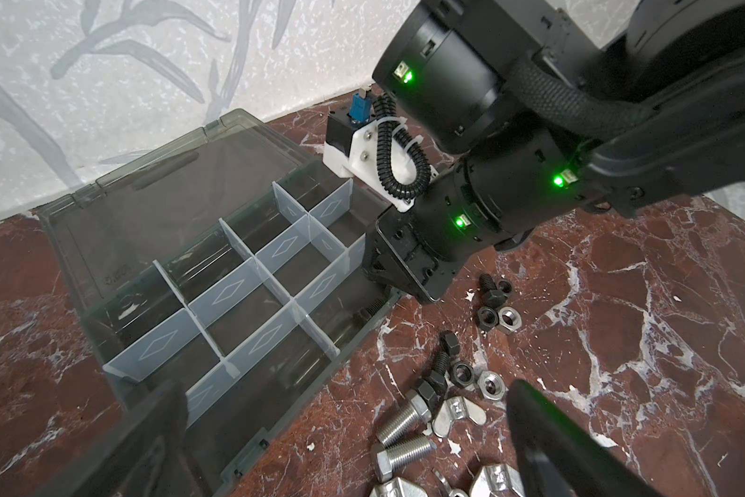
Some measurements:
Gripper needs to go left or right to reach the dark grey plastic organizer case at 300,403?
Left.
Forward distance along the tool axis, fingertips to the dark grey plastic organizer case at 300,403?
10.4 centimetres.
